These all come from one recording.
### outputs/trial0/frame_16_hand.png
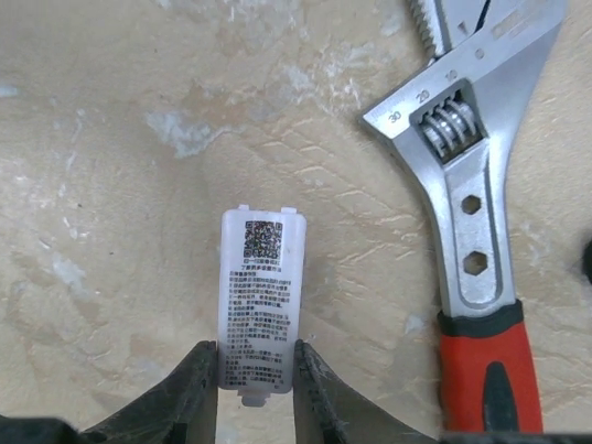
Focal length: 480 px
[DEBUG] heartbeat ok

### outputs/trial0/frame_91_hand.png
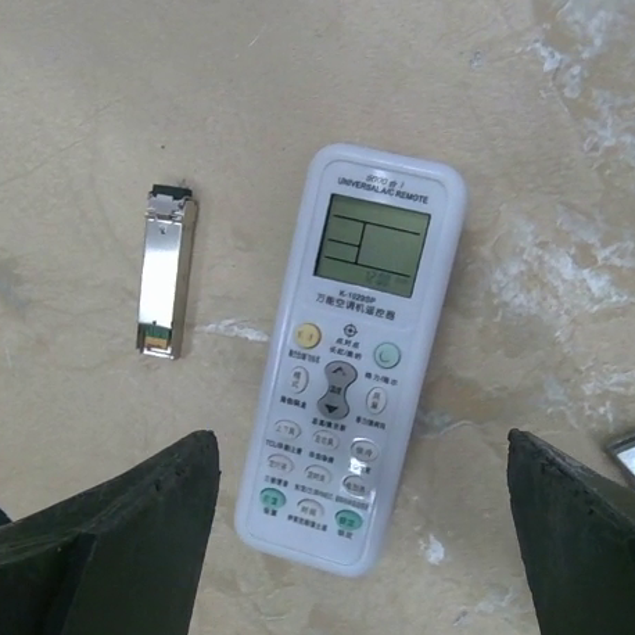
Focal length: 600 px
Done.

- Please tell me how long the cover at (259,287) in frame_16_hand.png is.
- I make the cover at (259,287) in frame_16_hand.png about 6.1 centimetres.
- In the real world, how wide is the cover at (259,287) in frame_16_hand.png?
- Roughly 2.4 centimetres.
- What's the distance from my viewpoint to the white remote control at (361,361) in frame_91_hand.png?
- About 18.3 centimetres from the camera.
